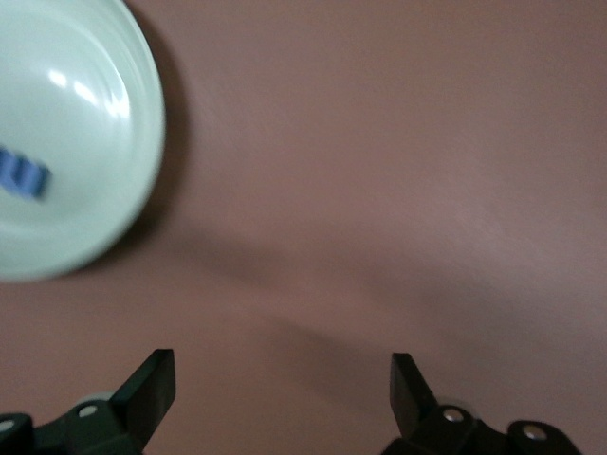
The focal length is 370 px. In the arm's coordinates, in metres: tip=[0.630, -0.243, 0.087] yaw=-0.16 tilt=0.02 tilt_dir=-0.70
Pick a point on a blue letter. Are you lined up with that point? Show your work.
Blue letter: pixel (21, 174)
Going straight down, the gripper lands at: (289, 307)
Offset right in the picture ≈ -0.169 m
Offset up in the picture ≈ 0.094 m
Picture right, in the arm's axes = (cos(yaw), sin(yaw)) = (cos(-0.16), sin(-0.16)) = (0.987, -0.159)
Picture up, in the arm's axes = (-sin(yaw), cos(yaw)) = (0.159, 0.987)
Move = offset right × picture right + offset up × picture up = -0.169 × (0.987, -0.159) + 0.094 × (0.159, 0.987) = (-0.152, 0.120) m
Goal = tip + move = (0.630, -0.243) + (-0.152, 0.120) = (0.478, -0.123) m
Distance to move = √((-0.152)² + 0.120²) = 0.194 m
Lined up (within 0.02 m)? 0.194 ≥ 0.02, so no
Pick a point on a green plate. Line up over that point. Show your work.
Green plate: pixel (115, 171)
Going straight down, the gripper lands at: (289, 307)
Offset right in the picture ≈ -0.110 m
Offset up in the picture ≈ 0.096 m
Picture right, in the arm's axes = (cos(yaw), sin(yaw)) = (cos(-0.16), sin(-0.16)) = (0.987, -0.159)
Picture up, in the arm's axes = (-sin(yaw), cos(yaw)) = (0.159, 0.987)
Move = offset right × picture right + offset up × picture up = -0.110 × (0.987, -0.159) + 0.096 × (0.159, 0.987) = (-0.093, 0.112) m
Goal = tip + move = (0.630, -0.243) + (-0.093, 0.112) = (0.537, -0.131) m
Distance to move = √((-0.093)² + 0.112²) = 0.146 m
Lined up before the move (within 0.02 m)? 0.146 ≥ 0.02, so no
